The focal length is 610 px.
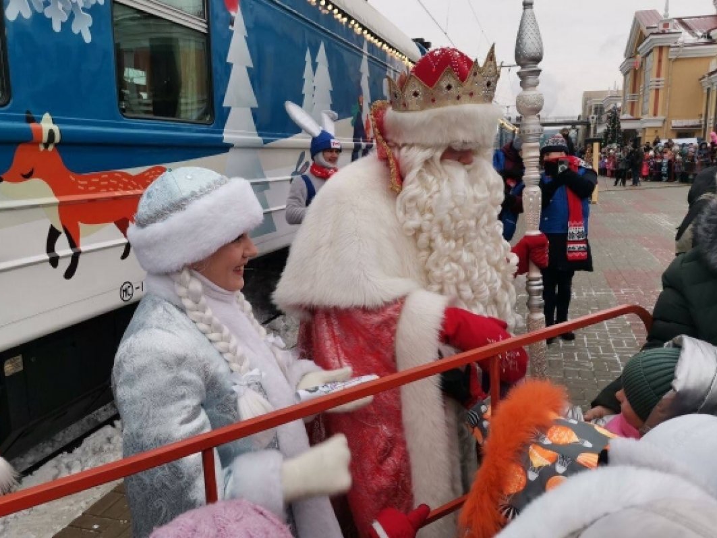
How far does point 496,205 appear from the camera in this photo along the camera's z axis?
2.38 m

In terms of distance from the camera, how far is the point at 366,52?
8371 millimetres

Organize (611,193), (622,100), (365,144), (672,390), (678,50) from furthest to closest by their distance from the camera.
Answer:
1. (622,100)
2. (678,50)
3. (611,193)
4. (365,144)
5. (672,390)

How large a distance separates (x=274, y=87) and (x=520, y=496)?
494cm

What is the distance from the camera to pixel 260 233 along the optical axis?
5634 mm

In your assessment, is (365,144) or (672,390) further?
(365,144)

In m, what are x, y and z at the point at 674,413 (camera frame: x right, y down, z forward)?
(0.82, 0.37, 1.61)

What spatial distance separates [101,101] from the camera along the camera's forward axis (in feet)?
11.2

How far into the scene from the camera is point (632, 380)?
1.69 metres

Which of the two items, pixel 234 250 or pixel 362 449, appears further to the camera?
pixel 362 449

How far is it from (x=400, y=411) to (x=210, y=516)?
1.05 m

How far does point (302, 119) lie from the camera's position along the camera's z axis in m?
5.87

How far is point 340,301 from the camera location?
202cm

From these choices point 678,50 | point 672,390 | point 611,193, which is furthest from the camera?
point 678,50

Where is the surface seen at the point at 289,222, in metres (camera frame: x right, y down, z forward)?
(-0.61, -0.42, 5.46)

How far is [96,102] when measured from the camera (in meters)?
3.39

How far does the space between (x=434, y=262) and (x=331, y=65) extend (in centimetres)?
545

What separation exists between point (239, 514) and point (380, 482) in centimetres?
98

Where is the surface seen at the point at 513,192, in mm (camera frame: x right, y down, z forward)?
(1537, -762, 6109)

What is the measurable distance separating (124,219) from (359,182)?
2.01m

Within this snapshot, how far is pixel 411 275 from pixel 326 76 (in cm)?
526

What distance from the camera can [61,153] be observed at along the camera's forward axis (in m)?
3.14

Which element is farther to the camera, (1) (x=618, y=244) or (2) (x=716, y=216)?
(1) (x=618, y=244)
